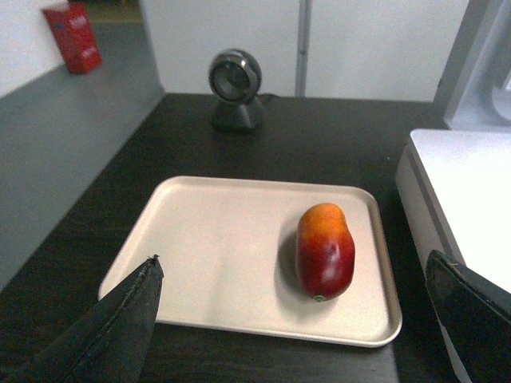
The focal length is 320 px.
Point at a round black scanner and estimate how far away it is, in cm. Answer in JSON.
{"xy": [235, 88], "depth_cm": 54.8}
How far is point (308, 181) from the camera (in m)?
0.473
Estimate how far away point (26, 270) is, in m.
0.366
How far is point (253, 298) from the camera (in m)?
0.330
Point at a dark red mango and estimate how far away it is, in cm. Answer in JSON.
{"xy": [325, 251], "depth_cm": 30.6}
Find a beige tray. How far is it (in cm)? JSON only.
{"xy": [216, 240], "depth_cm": 39.2}
